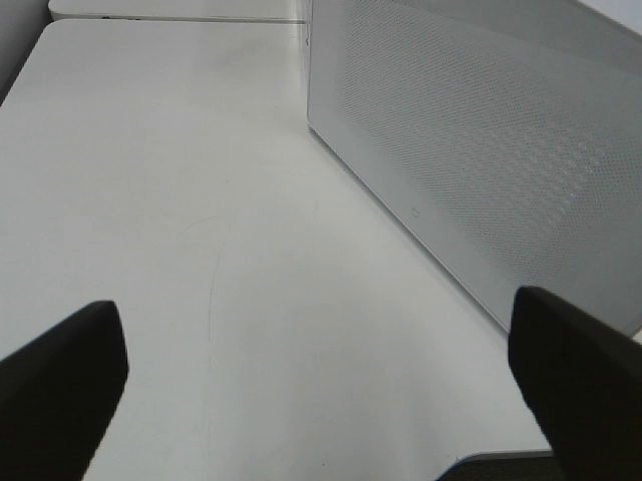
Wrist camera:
The depth of the surface at (252, 287) is 418 millimetres.
The camera is separated from the surface at (595, 108) by 256 millimetres.
Straight-line distance, the surface at (609, 348) to the surface at (453, 335): 324 millimetres.
